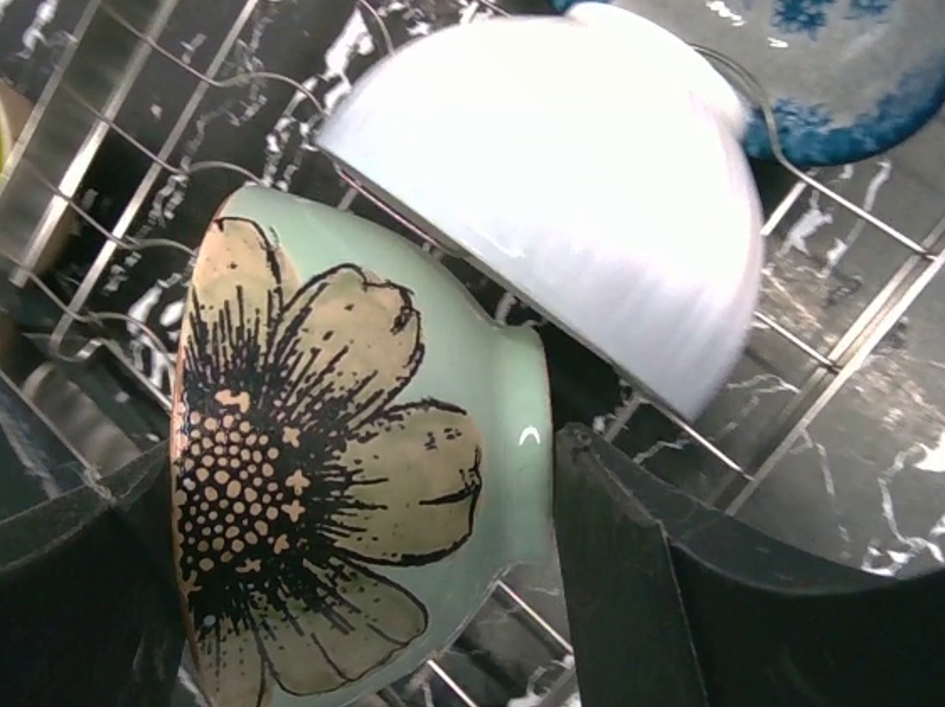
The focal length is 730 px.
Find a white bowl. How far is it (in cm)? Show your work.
Location: (539, 132)
Edges: (420, 40), (757, 284)
Size in pixels = √((757 − 420)² + (284 − 40)²) = 416 px
Physical size ≈ 9.5 cm
Depth = focal length × physical size / size in pixels = 730 × 9.5 / 416 = 16.7 cm
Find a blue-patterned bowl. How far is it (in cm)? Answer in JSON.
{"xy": [841, 19], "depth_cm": 19.9}
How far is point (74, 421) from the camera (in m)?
0.366
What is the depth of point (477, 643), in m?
0.288
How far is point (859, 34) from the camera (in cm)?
19.5
